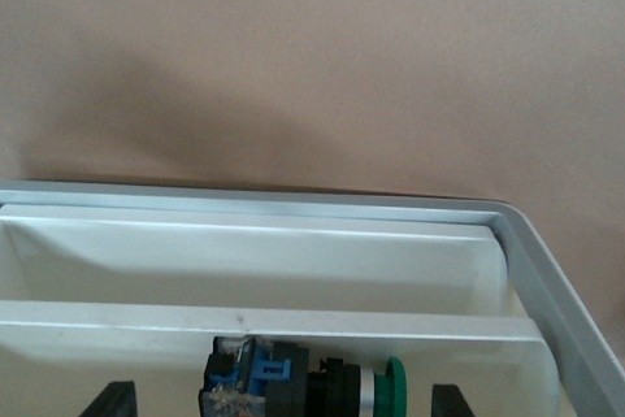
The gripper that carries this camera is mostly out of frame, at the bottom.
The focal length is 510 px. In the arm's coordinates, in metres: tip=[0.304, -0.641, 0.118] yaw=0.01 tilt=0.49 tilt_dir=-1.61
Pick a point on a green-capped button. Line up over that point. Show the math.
Green-capped button: at (304, 400)
Where the gripper would land: (284, 412)
Gap right in the picture ~ 0.006 m
Gap up in the picture ~ -0.015 m (measured in the arm's xy plane; from this camera angle, the point appears above the landing spot)
Picture right, in the arm's axes = (cos(yaw), sin(yaw)) = (cos(0.01), sin(0.01)) = (1.000, 0.010)
Picture up, in the arm's axes = (-sin(yaw), cos(yaw)) = (-0.010, 1.000)
Move = gap right * picture right + gap up * picture up = 0.006 * (1.000, 0.010) + (-0.015) * (-0.010, 1.000) = (0.006, -0.015) m
New position = tip + move = (0.304, -0.641) + (0.006, -0.015) = (0.310, -0.656) m
Distance to move = sqrt(0.006**2 + (-0.015)**2) = 0.016 m
Already lined up (within 0.02 m)? 0.016 < 0.02, so yes
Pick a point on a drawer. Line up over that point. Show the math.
Drawer: at (248, 295)
Where the gripper would land: (284, 412)
Gap right in the picture ~ -0.028 m
Gap up in the picture ~ -0.039 m (measured in the arm's xy plane; from this camera angle, the point appears above the landing spot)
Picture right, in the arm's axes = (cos(yaw), sin(yaw)) = (cos(0.01), sin(0.01)) = (1.000, 0.010)
Picture up, in the arm's axes = (-sin(yaw), cos(yaw)) = (-0.010, 1.000)
Move = gap right * picture right + gap up * picture up = -0.028 * (1.000, 0.010) + (-0.039) * (-0.010, 1.000) = (-0.028, -0.039) m
New position = tip + move = (0.304, -0.641) + (-0.028, -0.039) = (0.276, -0.680) m
Distance to move = sqrt((-0.028)**2 + (-0.039)**2) = 0.048 m
Already lined up (within 0.02 m)? 0.048 >= 0.02, so no
